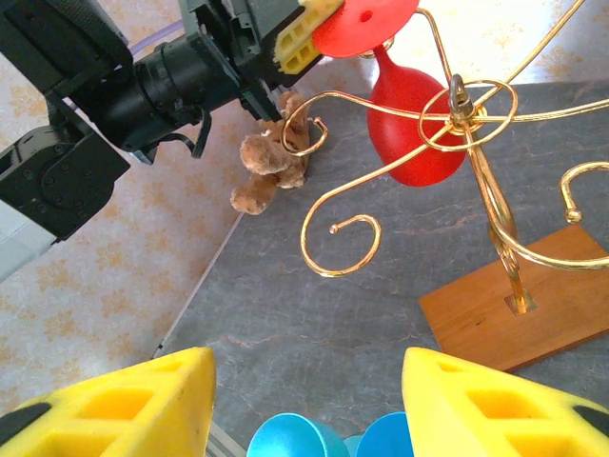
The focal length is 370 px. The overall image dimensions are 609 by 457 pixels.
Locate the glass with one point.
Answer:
(409, 125)

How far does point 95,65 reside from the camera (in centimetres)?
25.0

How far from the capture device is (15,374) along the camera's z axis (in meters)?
0.61

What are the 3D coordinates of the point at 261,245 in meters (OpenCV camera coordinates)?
(-0.093, 0.039, 0.736)

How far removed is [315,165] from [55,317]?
55.6 centimetres

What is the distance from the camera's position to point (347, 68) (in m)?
0.79

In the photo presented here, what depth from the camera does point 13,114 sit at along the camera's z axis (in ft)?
1.82

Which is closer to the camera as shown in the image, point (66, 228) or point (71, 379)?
point (66, 228)

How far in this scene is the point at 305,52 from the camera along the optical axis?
0.893 feet

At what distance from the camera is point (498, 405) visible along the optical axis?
0.07 metres

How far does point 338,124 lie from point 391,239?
0.34 m

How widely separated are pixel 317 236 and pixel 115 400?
60.2cm

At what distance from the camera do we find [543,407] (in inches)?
2.49

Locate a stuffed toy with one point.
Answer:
[268, 165]

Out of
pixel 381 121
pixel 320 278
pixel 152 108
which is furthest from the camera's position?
pixel 320 278

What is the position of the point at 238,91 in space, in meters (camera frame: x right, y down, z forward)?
(-0.052, -0.099, 0.276)

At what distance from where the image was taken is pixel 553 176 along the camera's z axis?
1.677 ft

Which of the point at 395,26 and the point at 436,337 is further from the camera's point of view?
the point at 436,337

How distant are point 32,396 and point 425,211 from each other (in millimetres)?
736
